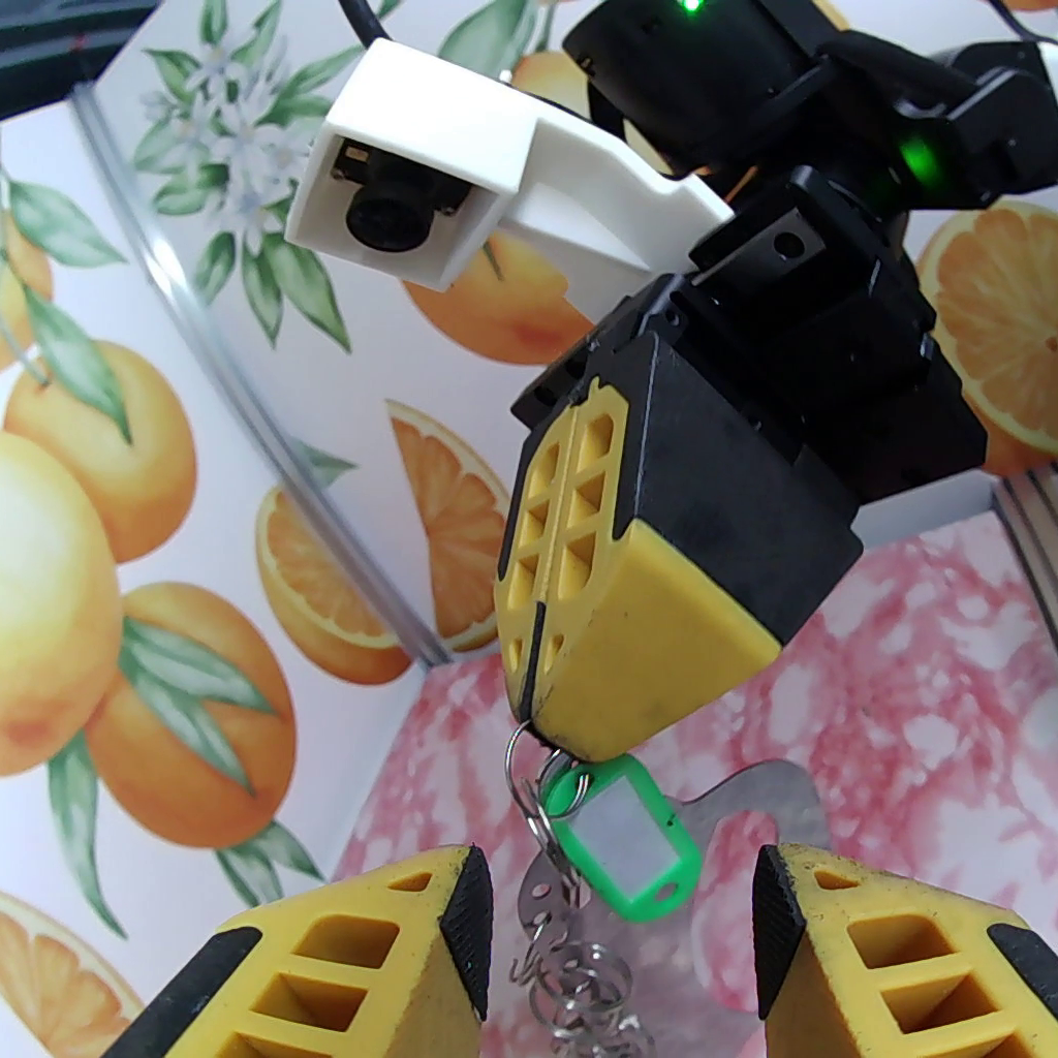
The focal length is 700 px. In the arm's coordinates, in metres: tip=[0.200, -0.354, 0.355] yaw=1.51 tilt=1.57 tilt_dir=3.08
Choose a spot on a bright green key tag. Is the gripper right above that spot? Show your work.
Bright green key tag: at (618, 837)
Going straight down, the gripper lands: below the picture
Error right in the picture: about -0.004 m
Error up in the picture: about 0.019 m
Picture right, in the arm's axes = (cos(yaw), sin(yaw)) = (cos(1.51), sin(1.51)) = (0.061, 0.998)
Picture up, in the arm's axes = (-sin(yaw), cos(yaw)) = (-0.998, 0.061)
Move = error right * picture right + error up * picture up = -0.004 * (0.061, 0.998) + 0.019 * (-0.998, 0.061) = (-0.019, -0.003) m
New position = tip + move = (0.200, -0.354) + (-0.019, -0.003) = (0.181, -0.357) m
Distance to move = sqrt((-0.019)^2 + (-0.003)^2) = 0.019 m
Lined up (within 0.02 m)? 0.019 < 0.02, so yes
